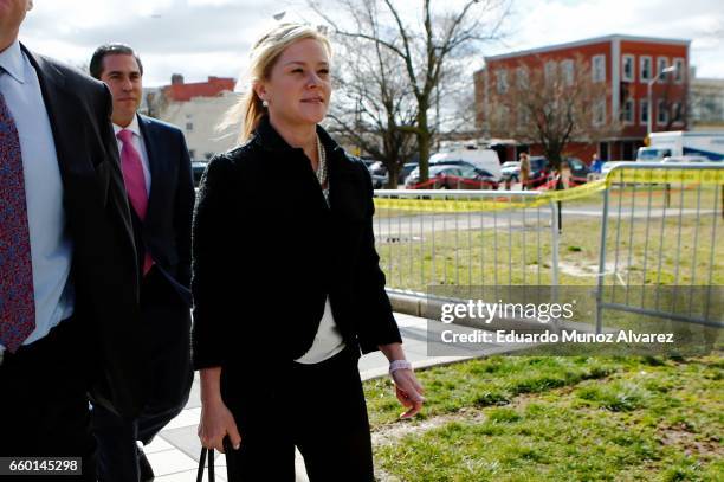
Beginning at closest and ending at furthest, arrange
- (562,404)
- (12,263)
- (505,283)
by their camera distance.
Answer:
1. (12,263)
2. (562,404)
3. (505,283)

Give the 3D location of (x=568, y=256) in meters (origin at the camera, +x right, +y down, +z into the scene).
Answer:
(3.30, 0.25, 13.02)

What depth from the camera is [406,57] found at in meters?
27.5

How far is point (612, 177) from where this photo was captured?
6.96 meters

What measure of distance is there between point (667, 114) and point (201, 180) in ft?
246

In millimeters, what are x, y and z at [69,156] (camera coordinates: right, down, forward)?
(-743, -213, 2066)

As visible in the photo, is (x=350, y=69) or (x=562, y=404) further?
(x=350, y=69)

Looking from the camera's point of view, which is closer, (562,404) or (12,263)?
(12,263)

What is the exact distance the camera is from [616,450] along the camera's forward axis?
407cm

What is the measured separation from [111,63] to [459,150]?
1676 inches

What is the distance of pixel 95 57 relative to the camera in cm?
393

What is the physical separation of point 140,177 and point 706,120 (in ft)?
257

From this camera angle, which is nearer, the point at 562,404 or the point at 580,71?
the point at 562,404

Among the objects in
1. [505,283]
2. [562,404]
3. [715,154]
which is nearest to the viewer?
[562,404]

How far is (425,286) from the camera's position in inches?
362

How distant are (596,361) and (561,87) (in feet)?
163

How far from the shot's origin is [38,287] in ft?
6.71

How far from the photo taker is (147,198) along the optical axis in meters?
3.66

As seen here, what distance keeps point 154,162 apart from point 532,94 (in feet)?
167

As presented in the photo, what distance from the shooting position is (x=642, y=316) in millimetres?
7133

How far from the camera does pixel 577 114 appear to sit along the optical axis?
52.5 metres

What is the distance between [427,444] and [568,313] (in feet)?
11.8

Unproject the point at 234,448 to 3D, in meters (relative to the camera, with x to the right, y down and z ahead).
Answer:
(-0.37, 0.59, 2.34)
